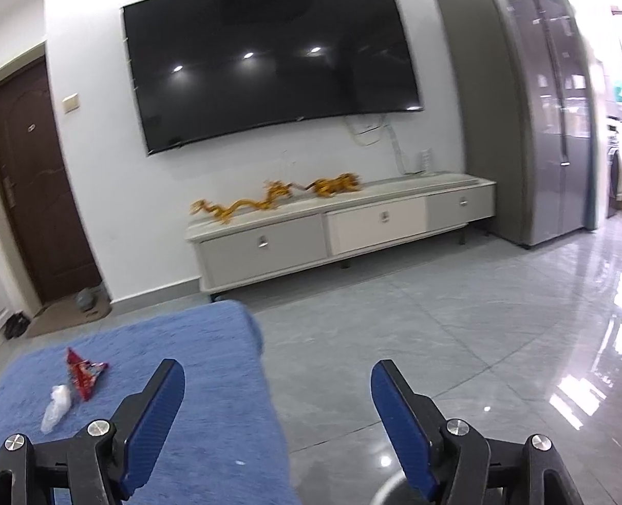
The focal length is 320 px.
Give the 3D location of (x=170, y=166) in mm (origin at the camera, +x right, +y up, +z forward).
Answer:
(-708, 459, 1474)

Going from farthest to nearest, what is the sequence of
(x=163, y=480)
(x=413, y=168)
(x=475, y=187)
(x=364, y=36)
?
(x=413, y=168), (x=475, y=187), (x=364, y=36), (x=163, y=480)

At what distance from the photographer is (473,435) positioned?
6.8cm

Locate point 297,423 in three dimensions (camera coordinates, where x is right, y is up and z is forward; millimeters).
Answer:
(-31, -503, 838)

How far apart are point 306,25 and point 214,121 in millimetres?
744

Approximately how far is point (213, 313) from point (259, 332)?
13.2 cm

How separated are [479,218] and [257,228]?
1415 mm

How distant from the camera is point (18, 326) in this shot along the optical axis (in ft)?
5.013

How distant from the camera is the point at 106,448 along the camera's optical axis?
0.058 metres

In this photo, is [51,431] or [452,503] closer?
[452,503]

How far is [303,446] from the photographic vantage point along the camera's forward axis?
0.753 m

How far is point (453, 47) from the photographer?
168.2cm

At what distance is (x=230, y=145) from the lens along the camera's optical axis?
1537 millimetres

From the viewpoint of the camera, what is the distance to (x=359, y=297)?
1462mm

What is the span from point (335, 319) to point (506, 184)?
1.423 meters

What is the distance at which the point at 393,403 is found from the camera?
91 millimetres

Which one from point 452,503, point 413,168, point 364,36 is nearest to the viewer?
point 452,503

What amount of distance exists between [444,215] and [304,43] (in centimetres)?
123.8

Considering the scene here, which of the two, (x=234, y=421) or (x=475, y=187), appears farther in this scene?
(x=475, y=187)

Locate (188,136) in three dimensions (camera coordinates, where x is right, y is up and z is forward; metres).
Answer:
(-0.588, 0.589, 1.404)

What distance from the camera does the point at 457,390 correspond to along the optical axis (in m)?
0.857

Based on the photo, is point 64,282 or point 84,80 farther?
point 64,282

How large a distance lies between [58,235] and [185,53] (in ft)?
5.510
